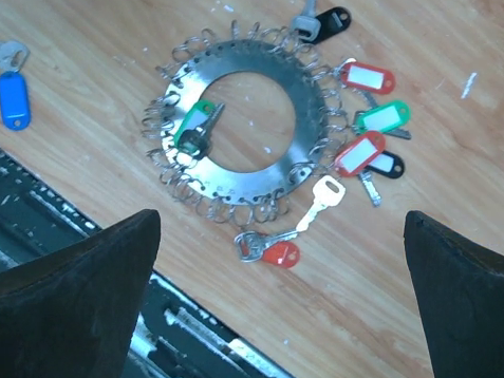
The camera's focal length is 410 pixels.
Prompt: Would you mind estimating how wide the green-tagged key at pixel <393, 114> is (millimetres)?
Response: 23mm

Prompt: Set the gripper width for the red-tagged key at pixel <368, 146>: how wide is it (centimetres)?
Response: 2.3cm

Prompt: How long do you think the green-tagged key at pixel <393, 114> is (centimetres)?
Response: 5.0cm

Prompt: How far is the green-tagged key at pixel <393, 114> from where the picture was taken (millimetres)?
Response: 354mm

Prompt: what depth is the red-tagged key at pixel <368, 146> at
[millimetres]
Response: 345mm

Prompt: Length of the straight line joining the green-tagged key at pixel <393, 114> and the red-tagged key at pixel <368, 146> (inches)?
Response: 1.5in

